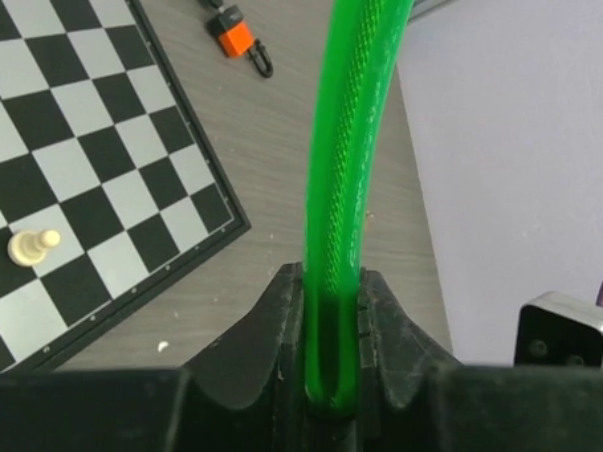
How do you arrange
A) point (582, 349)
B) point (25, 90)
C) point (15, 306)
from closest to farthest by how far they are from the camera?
point (582, 349) < point (15, 306) < point (25, 90)

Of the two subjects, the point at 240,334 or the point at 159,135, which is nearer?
the point at 240,334

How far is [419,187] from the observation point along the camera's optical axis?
2.911 ft

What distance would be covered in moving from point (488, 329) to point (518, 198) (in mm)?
197

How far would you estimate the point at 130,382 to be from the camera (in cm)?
3.5

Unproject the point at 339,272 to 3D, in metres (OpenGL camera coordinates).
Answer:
(0.008, -0.009, -0.117)

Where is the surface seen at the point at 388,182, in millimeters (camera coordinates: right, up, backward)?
(126, 62, -808)

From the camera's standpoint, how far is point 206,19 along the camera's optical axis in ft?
1.875

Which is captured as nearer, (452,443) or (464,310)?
(452,443)

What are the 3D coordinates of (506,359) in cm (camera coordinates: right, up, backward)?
(29.5, -19.1, -80.5)

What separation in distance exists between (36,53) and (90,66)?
0.132ft

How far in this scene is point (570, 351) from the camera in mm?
249

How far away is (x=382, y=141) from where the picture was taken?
824mm

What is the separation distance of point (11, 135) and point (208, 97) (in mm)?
218

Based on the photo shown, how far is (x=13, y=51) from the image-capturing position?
1.231 ft

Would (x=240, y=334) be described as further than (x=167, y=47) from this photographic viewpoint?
No

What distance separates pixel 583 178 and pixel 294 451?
31.17 inches

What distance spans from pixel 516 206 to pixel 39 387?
2.803 feet

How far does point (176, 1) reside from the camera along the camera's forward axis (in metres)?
0.546

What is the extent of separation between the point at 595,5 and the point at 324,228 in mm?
850

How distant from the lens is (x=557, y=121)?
2.620ft

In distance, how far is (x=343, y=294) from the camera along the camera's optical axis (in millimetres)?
119

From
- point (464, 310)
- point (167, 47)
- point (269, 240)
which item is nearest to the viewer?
point (167, 47)
